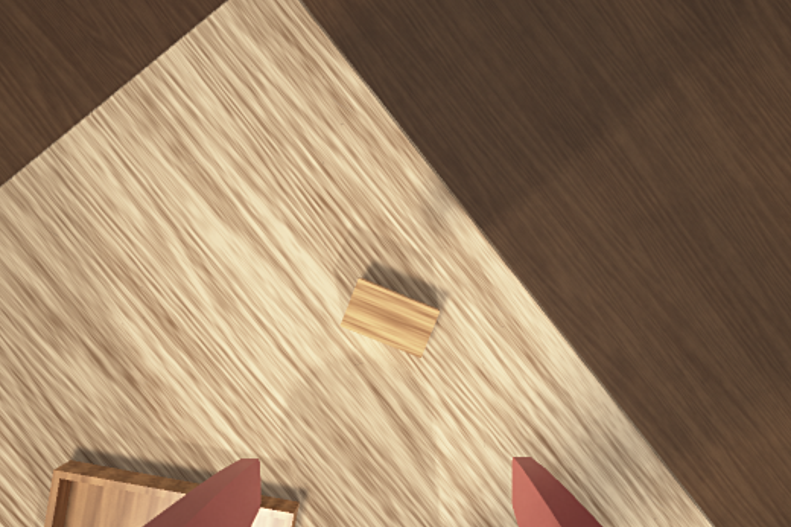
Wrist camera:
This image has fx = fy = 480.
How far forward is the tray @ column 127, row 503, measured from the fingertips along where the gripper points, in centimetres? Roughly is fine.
14 cm
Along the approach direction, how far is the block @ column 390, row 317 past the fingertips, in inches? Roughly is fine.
5 in
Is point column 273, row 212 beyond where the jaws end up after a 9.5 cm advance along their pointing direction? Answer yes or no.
yes
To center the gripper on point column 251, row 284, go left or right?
left
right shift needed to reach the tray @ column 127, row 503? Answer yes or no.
no
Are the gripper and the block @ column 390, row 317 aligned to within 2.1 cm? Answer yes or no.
no
